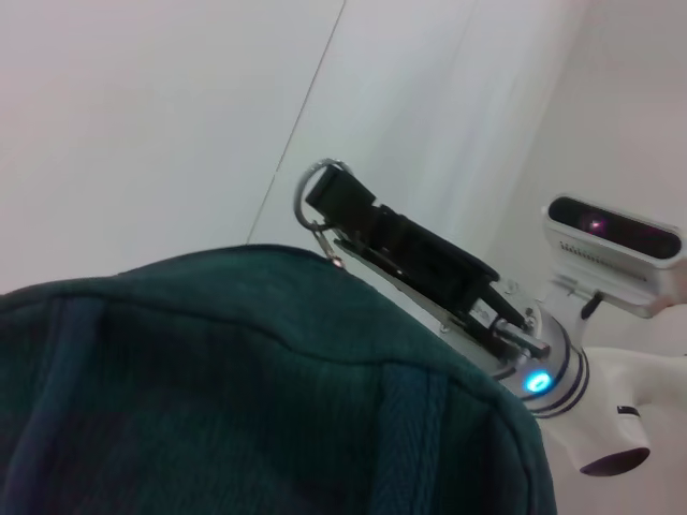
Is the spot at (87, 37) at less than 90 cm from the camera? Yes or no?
yes
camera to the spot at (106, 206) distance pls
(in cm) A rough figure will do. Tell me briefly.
About 55 cm.
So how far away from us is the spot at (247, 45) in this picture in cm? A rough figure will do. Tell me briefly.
It's about 63 cm away.
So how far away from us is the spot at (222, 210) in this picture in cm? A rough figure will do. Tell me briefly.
I'd say 69 cm.
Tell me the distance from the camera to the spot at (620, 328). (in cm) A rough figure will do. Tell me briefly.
About 163 cm from the camera.
